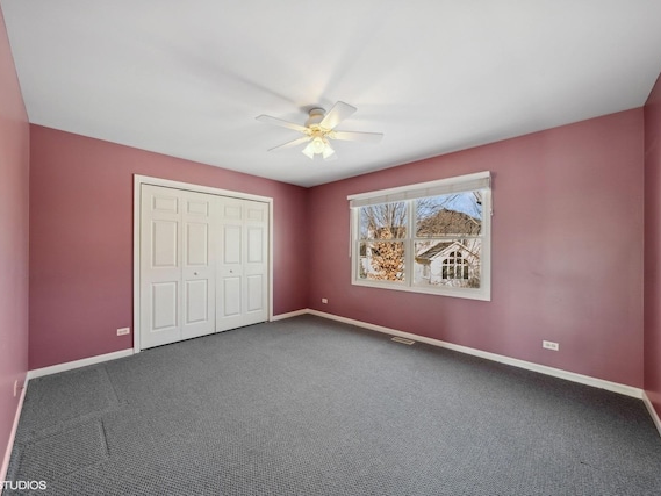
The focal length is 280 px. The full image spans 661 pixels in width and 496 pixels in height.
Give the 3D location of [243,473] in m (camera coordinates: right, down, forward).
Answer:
(-0.50, 1.28, 1.60)

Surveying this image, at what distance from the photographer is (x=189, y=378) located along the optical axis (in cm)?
273

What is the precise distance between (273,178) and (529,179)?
352cm

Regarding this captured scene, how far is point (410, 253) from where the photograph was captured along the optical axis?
4.07 meters

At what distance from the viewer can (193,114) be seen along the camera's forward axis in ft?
8.35

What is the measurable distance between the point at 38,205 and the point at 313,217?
12.0 feet

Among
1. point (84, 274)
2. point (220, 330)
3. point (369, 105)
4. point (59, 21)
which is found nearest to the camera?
point (59, 21)

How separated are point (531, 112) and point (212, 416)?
3.66 m

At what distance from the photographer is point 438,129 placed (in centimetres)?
292

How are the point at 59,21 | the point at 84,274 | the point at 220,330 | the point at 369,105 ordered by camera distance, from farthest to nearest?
the point at 220,330, the point at 84,274, the point at 369,105, the point at 59,21

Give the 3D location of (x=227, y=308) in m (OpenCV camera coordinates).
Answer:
(-1.58, 0.92, 4.27)

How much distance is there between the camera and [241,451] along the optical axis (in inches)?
69.4

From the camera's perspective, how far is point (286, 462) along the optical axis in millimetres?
1678

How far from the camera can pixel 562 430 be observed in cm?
204

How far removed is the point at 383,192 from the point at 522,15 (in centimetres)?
274

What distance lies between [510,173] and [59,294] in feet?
16.1

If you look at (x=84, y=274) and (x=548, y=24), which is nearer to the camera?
(x=548, y=24)

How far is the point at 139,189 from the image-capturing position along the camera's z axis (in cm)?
338

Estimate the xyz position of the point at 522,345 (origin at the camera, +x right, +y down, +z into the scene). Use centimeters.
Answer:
(201, 103, 307)

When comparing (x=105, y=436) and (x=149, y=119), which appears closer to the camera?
(x=105, y=436)

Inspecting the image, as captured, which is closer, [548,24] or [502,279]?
[548,24]

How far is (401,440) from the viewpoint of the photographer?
1910 millimetres

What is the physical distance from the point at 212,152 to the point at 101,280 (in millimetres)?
1942
